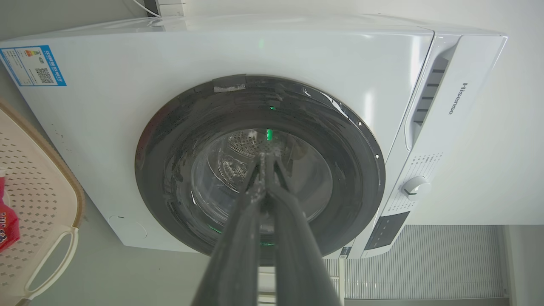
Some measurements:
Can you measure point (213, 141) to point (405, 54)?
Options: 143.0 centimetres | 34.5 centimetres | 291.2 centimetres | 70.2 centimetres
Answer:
34.5 centimetres
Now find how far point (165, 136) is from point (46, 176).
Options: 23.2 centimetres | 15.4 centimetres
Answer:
23.2 centimetres
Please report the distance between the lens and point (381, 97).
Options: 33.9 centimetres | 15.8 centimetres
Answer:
33.9 centimetres
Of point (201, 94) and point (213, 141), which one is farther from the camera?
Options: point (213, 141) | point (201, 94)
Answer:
point (213, 141)
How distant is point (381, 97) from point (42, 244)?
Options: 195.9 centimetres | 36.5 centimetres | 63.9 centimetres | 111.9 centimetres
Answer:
63.9 centimetres
